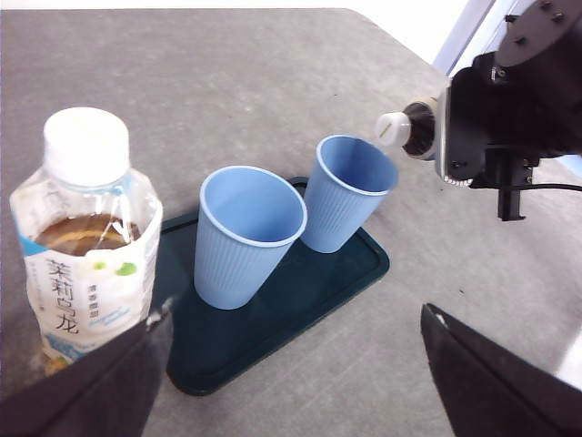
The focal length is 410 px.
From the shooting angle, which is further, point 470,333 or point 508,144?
point 508,144

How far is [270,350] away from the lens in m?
0.35

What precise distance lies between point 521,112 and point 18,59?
552 millimetres

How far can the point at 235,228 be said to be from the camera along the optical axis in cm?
36.8

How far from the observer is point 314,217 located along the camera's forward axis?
1.352ft

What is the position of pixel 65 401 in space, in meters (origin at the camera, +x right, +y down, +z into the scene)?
(-0.042, 0.033, 0.075)

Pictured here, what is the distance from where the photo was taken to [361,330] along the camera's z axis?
1.320ft

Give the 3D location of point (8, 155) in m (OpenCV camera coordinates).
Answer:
(-0.283, -0.063, 0.405)

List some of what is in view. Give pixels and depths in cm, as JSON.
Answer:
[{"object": "pale bottle", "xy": [86, 237], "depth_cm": 17.6}]

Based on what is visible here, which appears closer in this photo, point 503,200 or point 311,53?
point 503,200

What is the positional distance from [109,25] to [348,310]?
0.55 metres

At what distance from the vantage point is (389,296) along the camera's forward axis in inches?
17.52

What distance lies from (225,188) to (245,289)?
8.3 centimetres

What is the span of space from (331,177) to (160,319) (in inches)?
10.64

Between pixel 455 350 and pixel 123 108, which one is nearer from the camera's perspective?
pixel 455 350

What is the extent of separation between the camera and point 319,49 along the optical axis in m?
0.81

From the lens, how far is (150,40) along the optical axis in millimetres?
632

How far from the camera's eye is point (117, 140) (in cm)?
16.9
